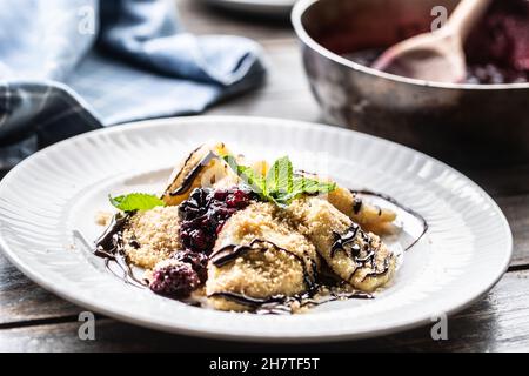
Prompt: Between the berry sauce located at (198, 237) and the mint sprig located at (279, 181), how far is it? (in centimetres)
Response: about 5.2 cm

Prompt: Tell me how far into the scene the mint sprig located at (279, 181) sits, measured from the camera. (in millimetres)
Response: about 662 mm

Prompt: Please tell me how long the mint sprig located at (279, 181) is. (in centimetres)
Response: about 6.0 cm

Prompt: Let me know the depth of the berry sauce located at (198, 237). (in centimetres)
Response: about 64.9 cm

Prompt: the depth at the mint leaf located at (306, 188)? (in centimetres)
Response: about 66.2 cm

